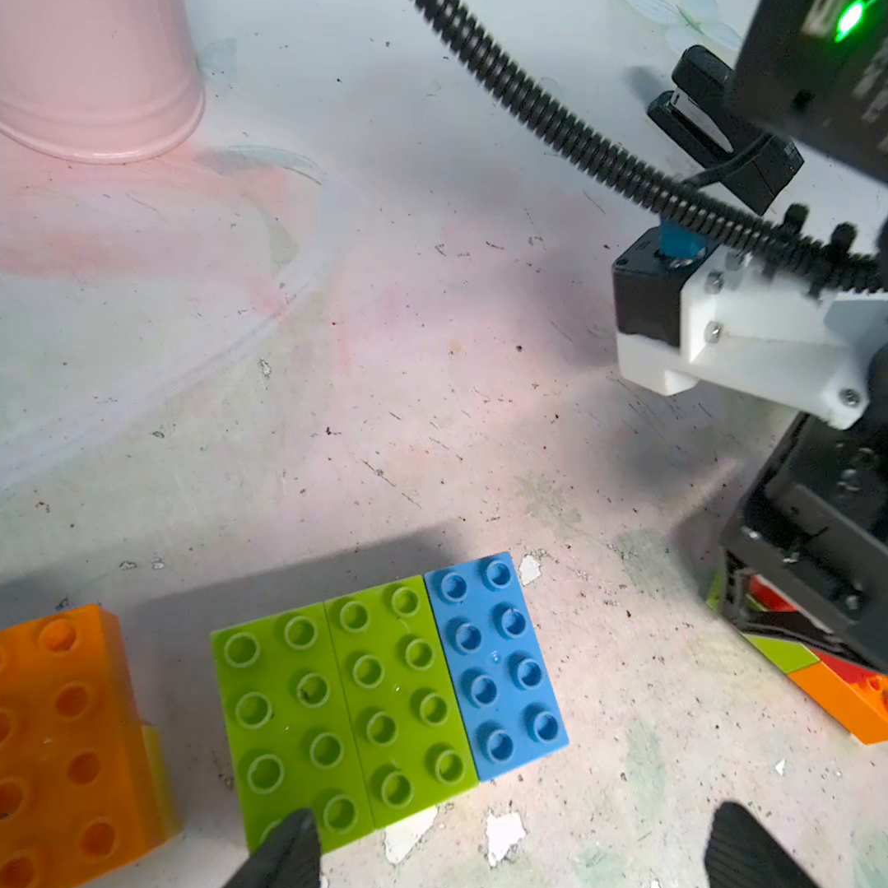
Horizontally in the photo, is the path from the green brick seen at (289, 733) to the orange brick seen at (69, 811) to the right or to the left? left
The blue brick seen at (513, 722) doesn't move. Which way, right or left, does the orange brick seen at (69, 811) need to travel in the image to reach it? right
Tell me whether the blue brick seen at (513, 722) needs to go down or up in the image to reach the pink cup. up
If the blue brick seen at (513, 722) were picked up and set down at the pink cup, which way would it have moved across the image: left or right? left
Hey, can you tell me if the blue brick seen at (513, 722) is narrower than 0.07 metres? yes
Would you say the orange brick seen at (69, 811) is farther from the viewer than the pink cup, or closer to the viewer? closer
